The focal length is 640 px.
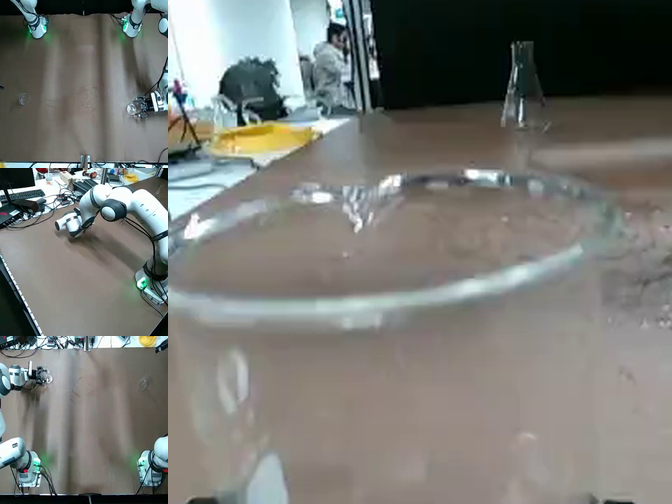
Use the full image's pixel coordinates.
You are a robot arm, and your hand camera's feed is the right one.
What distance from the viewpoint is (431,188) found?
0.199 meters

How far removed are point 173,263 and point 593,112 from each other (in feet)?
3.945

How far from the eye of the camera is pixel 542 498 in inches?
5.64

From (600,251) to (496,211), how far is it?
11.64 inches

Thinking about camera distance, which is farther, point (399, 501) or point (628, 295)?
point (628, 295)

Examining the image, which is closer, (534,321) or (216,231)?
(534,321)

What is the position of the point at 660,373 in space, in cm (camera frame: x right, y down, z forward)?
(11.2, 5.7, 29.1)

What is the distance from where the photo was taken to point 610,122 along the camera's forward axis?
3.655 feet

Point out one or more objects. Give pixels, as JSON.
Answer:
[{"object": "beaker", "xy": [433, 465]}]

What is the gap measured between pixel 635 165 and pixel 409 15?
107.9 centimetres

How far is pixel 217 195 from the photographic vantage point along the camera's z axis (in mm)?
830

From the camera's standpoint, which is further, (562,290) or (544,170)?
(544,170)

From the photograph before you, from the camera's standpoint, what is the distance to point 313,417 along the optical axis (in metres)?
0.127

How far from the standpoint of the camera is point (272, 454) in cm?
13.0

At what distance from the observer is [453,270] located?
0.184 m

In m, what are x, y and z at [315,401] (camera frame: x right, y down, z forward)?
(-0.021, 0.029, 0.125)

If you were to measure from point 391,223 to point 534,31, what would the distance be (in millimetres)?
1588

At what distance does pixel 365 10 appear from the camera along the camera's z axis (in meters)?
1.681
